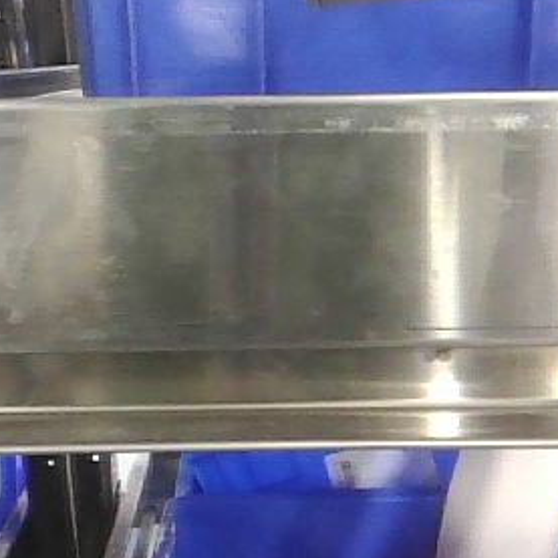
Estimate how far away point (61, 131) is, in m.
0.259
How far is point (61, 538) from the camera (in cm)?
125.9
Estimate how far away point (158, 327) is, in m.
0.274
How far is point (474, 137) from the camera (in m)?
0.259
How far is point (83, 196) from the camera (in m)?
0.264
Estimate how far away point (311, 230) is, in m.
0.267
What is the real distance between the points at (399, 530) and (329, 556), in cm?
6.9
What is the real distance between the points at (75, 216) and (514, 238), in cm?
11.8
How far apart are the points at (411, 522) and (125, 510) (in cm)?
47.1
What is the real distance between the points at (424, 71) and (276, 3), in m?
0.083
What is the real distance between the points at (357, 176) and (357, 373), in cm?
7.1
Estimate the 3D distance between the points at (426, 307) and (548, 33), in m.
0.291
